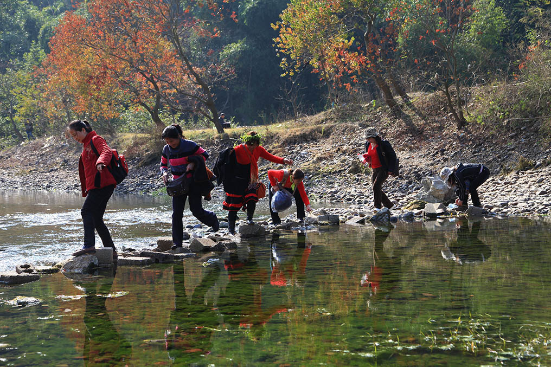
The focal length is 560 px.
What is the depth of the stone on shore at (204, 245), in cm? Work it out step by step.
Edge pixels: (189, 244), (215, 244)
Actual size ~ 37.6 cm
Size in pixels = 215 - 189 = 26 px
Depth = focal length * actual size / size in pixels = 560 * 37.6 / 26 = 809.8 cm
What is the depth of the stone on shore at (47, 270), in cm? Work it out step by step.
Edge pixels: (35, 270), (60, 270)
Actual size ~ 29.8 cm
Size in pixels = 60 - 35 = 25 px
Depth = focal length * actual size / size in pixels = 560 * 29.8 / 25 = 667.5 cm
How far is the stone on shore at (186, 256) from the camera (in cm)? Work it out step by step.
Edge pixels: (174, 257), (195, 254)
Actual size ~ 30.2 cm
Size in pixels = sqrt((195 - 174)**2 + (257 - 254)**2) = 21 px
Depth = focal length * actual size / size in pixels = 560 * 30.2 / 21 = 805.3 cm
